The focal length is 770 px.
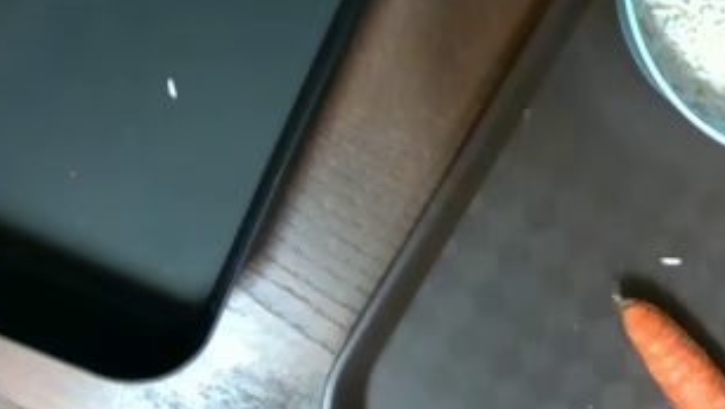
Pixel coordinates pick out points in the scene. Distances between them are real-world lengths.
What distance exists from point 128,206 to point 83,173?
0.71 inches

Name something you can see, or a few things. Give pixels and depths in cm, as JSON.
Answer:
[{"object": "matte black tray", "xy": [15, 43], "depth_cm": 27.1}]

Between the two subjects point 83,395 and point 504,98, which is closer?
point 504,98

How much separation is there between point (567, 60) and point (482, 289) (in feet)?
0.281

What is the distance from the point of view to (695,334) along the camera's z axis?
0.268m

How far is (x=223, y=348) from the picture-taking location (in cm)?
28.1

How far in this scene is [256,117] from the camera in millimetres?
270

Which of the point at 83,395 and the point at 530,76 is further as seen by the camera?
the point at 83,395

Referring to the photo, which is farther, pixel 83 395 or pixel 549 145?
pixel 83 395

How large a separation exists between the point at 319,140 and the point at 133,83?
0.064 m

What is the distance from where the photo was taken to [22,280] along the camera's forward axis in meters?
0.280

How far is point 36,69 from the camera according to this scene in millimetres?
272

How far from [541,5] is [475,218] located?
0.252 feet

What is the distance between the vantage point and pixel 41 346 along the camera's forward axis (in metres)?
0.256

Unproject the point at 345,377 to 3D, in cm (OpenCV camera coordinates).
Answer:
(-0.5, 6.1, 27.4)

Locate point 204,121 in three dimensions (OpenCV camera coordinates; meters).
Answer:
(-0.052, -0.028, 0.271)

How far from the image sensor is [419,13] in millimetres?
264

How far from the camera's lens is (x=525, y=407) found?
274 millimetres
